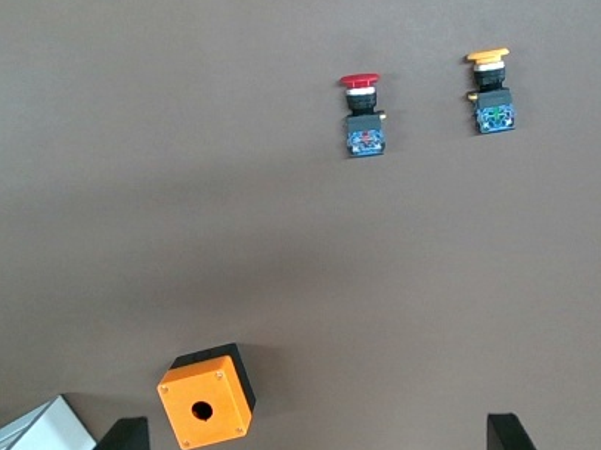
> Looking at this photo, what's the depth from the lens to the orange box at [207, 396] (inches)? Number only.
22.6
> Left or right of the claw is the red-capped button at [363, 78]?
right
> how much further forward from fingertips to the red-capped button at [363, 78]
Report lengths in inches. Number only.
15.4
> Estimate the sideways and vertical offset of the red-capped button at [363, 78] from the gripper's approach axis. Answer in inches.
0.8 right; 5.7 up
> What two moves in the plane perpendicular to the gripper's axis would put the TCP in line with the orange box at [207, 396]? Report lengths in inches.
5.3 left; 6.6 down
